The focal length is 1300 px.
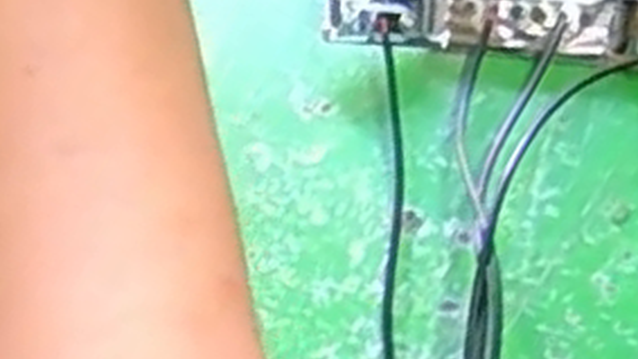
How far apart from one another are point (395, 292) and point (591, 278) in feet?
0.13

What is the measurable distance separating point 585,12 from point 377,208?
2.80 inches

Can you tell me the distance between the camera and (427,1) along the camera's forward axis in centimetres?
31.1

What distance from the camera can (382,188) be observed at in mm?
289

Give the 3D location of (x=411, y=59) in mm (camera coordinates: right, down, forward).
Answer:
(22, -29, 311)

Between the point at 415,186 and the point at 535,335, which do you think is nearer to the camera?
the point at 535,335

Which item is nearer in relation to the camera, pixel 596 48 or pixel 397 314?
pixel 397 314

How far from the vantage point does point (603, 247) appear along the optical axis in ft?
0.90

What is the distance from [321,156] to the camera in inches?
11.75

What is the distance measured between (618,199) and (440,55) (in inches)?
2.32

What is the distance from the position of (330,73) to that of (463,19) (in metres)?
0.04

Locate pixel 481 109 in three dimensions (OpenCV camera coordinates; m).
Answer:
(0.038, -0.016, 0.302)

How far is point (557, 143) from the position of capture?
29.3 cm

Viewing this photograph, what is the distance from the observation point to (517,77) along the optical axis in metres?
0.31

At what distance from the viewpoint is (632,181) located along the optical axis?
284 mm

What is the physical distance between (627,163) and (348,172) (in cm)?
6.3

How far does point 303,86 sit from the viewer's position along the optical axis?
31.4cm

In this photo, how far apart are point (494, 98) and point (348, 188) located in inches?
1.69

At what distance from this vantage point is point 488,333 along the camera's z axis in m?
0.24

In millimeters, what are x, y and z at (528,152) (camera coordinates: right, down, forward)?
(47, -6, 290)
